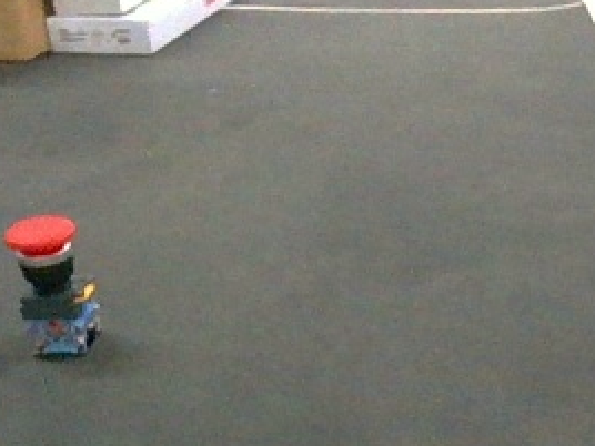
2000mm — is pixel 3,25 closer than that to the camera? yep
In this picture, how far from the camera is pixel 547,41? About 1264mm from the camera.
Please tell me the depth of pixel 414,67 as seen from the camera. It's roughly 1150mm from the lens.
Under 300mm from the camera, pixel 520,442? nope
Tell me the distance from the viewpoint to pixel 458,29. 1347mm, roughly.
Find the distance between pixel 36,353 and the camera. Approximately 561mm.
